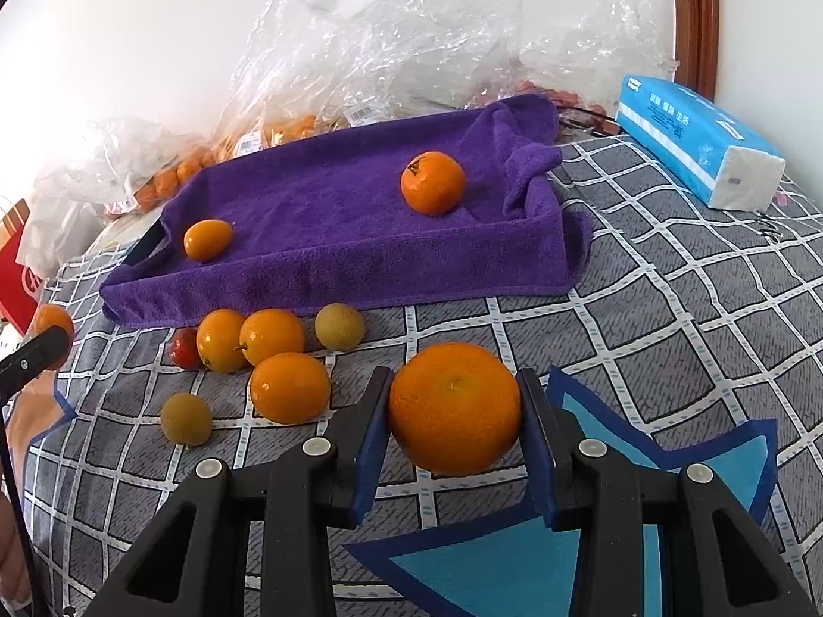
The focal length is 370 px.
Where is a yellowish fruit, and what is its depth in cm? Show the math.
Position in the image: (340, 326)
Edges: (339, 303), (339, 351)
Apparent span = 351 − 303 = 48 px
Real span ≈ 2.3 cm
Distance = focal length × real span / apparent span = 370 × 2.3 / 48 = 17.7 cm
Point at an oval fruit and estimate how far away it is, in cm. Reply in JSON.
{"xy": [290, 388], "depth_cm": 13.3}
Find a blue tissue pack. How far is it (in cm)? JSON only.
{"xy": [720, 159], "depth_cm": 19.0}
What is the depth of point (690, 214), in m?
0.21
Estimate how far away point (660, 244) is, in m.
0.19
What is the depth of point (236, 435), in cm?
13.9
